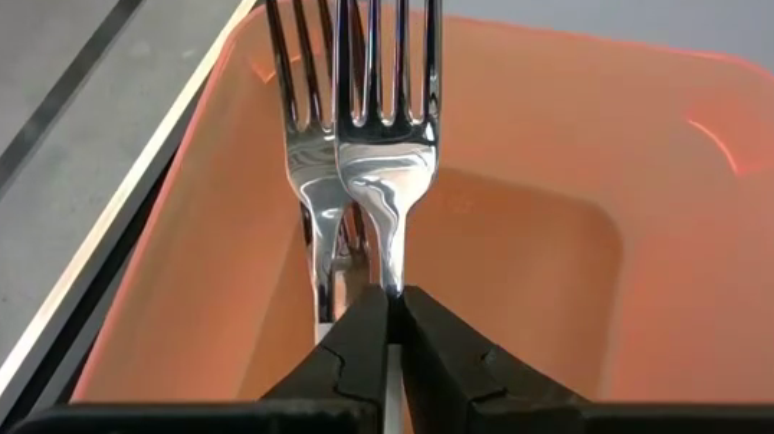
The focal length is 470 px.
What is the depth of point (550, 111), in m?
0.154
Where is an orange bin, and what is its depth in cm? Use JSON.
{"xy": [607, 233], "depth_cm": 14.8}
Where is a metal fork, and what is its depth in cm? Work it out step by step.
Pixel: (386, 145)
Edge pixels: (334, 129), (439, 129)
Apparent span = 439 - 334 = 105 px
True span ≈ 2.4 cm
Depth = focal length * true span / apparent span = 470 * 2.4 / 105 = 10.7 cm
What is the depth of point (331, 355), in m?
0.070
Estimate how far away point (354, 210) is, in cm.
11.6
